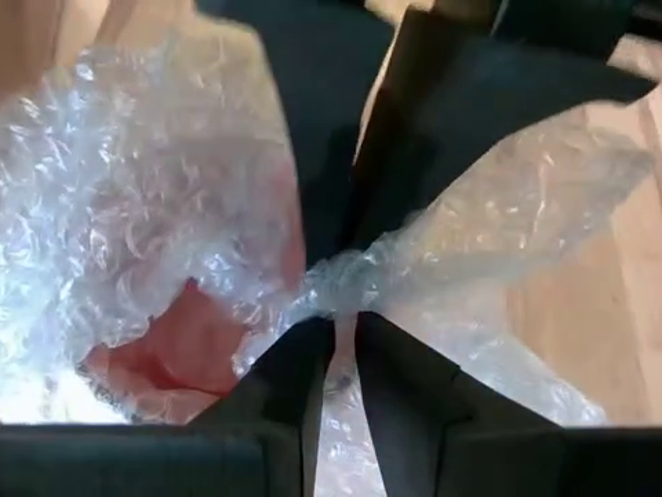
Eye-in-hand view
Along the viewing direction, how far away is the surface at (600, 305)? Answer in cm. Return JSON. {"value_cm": 24.4}
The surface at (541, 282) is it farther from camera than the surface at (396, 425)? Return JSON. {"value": true}
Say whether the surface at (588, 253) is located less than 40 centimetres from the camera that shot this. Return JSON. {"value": true}
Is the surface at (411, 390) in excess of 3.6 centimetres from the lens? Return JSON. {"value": true}
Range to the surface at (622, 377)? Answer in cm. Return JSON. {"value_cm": 23.0}
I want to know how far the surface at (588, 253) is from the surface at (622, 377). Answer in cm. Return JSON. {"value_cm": 6.7}
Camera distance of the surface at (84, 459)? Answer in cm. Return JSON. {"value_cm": 3.3}
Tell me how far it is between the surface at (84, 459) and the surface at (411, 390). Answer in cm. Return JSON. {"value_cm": 4.9}
